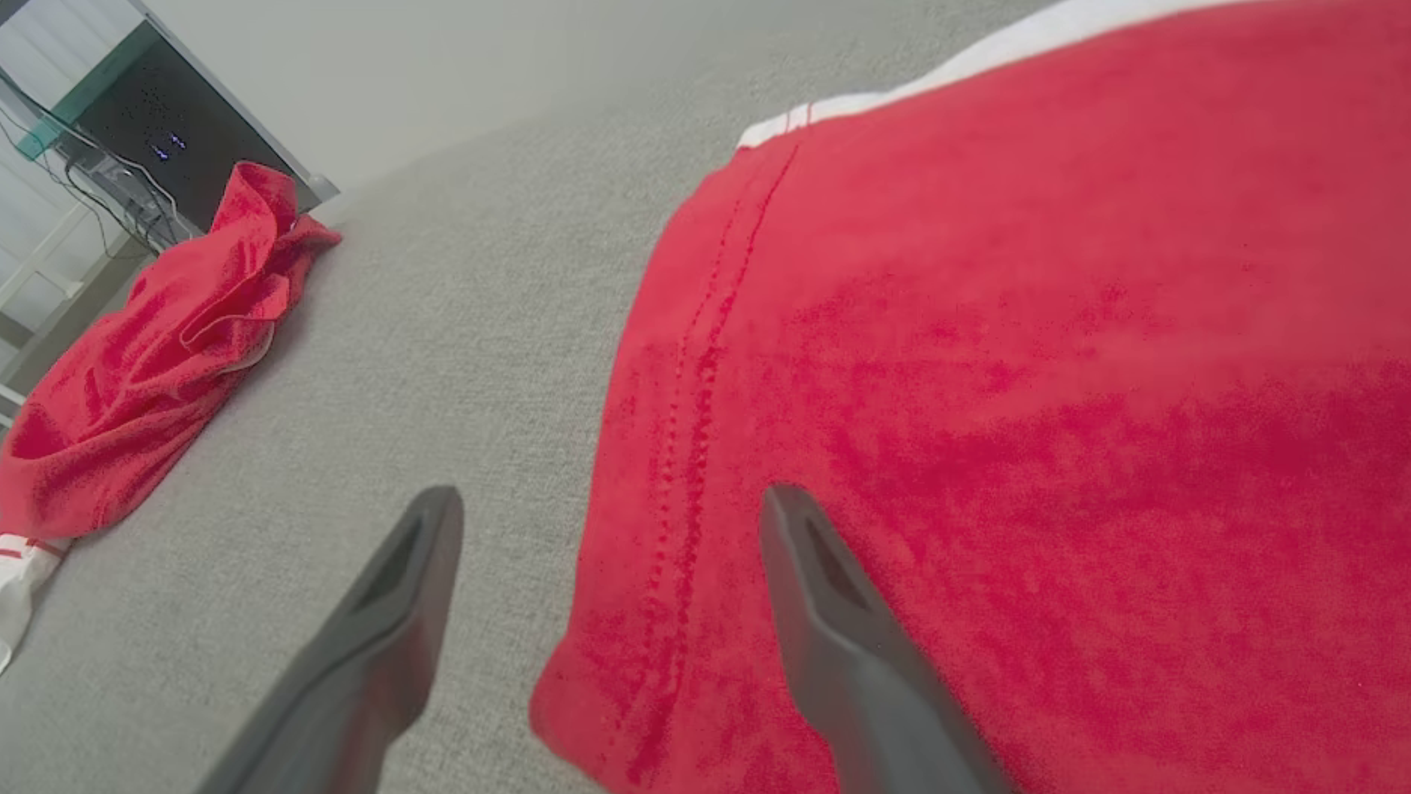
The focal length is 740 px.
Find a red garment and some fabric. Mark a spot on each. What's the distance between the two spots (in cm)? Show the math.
Red garment: at (134, 389), depth ≈ 31.9 cm
Fabric: at (428, 381), depth ≈ 24.4 cm
Offset in the image plane ≈ 14.5 cm
Depth offset = 31.9 - 24.4 = 7.5 cm
Distance = √(offset in the image plane² + depth offset²) = √(14.5² + 7.5²) = 16.3 cm
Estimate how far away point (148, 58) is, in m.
1.75
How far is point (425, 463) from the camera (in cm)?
21.5
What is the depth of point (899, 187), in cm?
11.5
